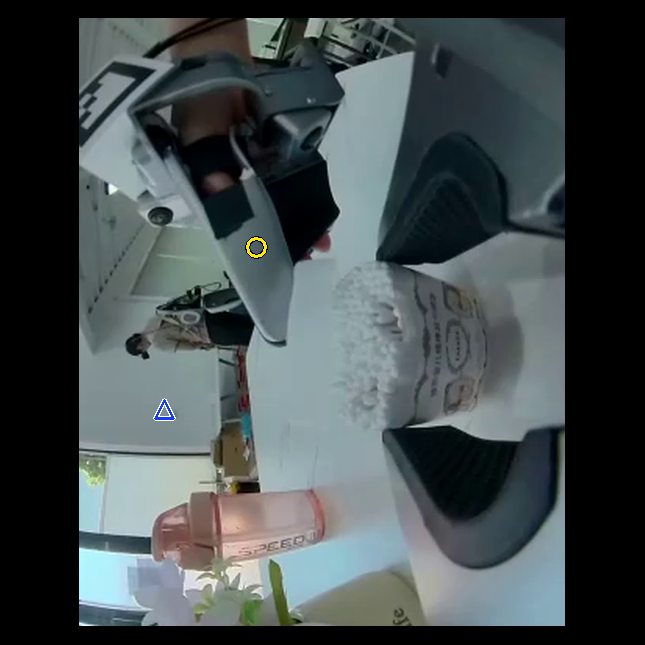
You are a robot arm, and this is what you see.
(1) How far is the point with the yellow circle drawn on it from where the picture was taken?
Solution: 0.10 m.
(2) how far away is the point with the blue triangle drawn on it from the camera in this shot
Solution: About 2.08 m.
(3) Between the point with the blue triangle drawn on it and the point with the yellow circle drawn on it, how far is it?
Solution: Approximately 2.77 m.
